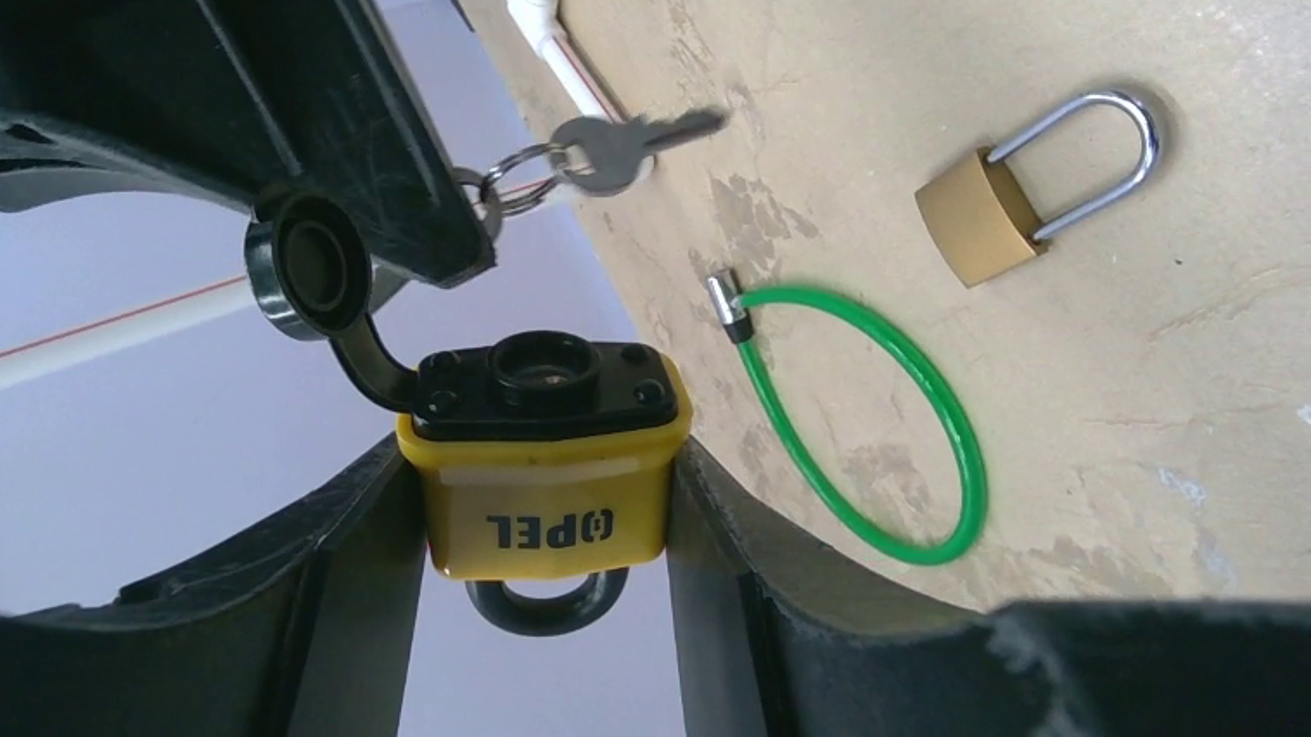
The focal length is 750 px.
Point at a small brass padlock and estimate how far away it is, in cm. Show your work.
Location: (988, 227)
Edges: (934, 241), (1154, 125)
Size in pixels = √((1154 - 934)² + (241 - 125)²) = 249 px
Real size ≈ 10.7 cm
Distance = focal length × real size / size in pixels = 750 × 10.7 / 249 = 32.2 cm
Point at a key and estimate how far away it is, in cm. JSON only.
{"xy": [616, 144], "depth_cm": 15.1}
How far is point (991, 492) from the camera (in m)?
0.43
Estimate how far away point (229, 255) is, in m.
0.79
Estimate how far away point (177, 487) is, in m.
0.69
